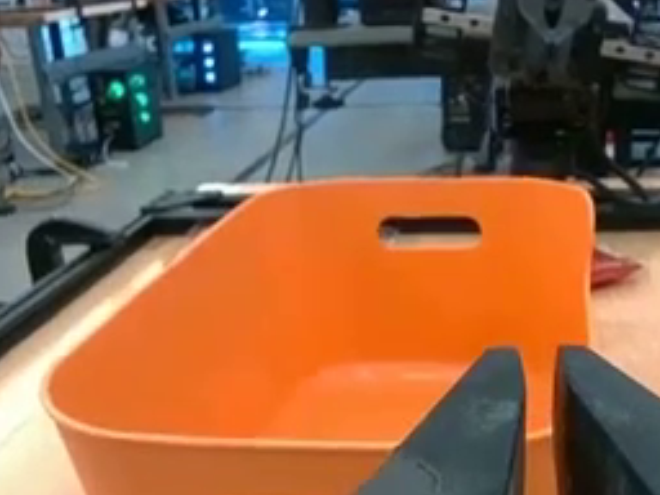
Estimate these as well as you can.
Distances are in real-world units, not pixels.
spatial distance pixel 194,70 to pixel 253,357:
501.2 centimetres
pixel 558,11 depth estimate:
52.6 centimetres
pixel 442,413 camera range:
8.3 centimetres
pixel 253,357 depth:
47.0 centimetres
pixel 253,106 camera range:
533.1 centimetres
